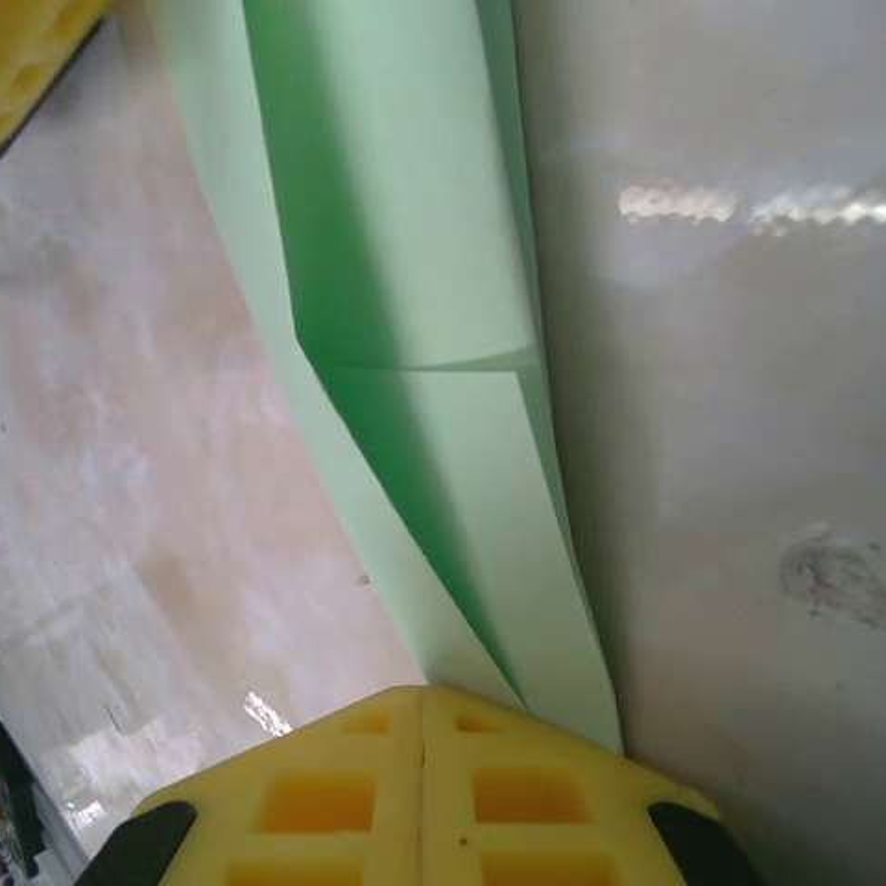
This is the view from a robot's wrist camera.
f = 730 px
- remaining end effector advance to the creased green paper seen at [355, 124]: 0.016 m
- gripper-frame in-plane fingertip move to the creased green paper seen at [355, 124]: left 0.008 m and up 0.070 m
